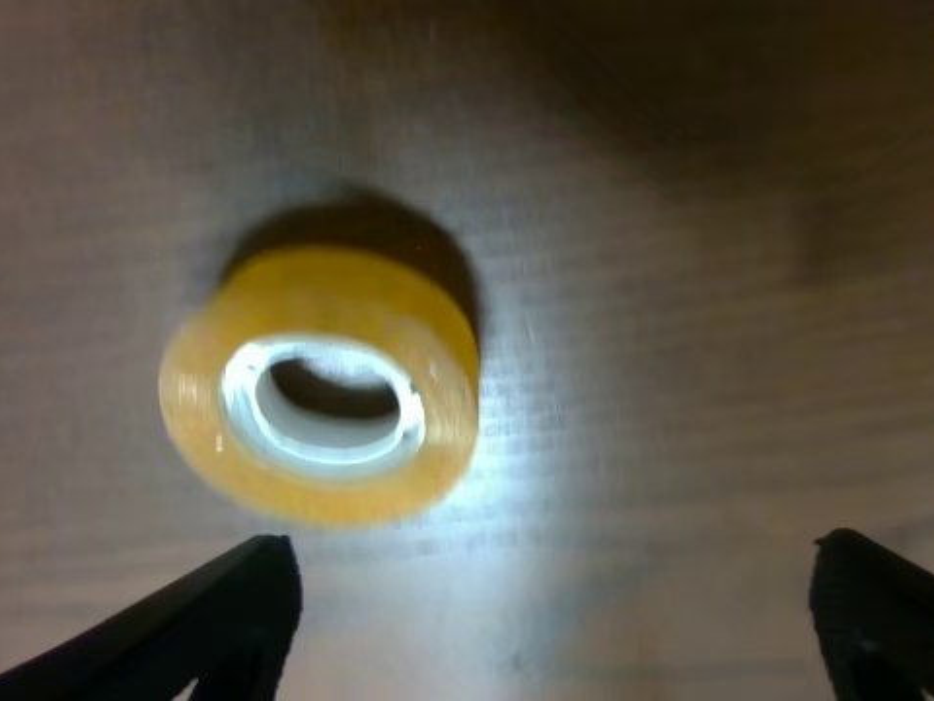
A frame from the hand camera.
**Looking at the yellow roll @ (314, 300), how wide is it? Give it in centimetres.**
5.8cm

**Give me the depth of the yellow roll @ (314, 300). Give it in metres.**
0.112m

